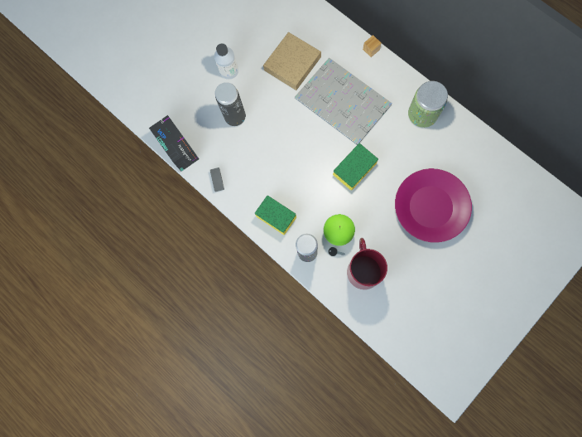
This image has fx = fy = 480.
measured depth of the book at (343, 101) (cm) = 135
sensor-to-jar at (427, 104) distance (cm) = 122
Euclidean distance the box at (174, 143) to the surface at (0, 94) (cm) = 169
the box at (174, 143) depth estimate (cm) = 128
the jar at (427, 104) ↔ the book at (343, 101) distance (cm) = 24
the block at (217, 179) distance from lens (cm) = 132
distance camera to the surface at (129, 314) (cm) = 217
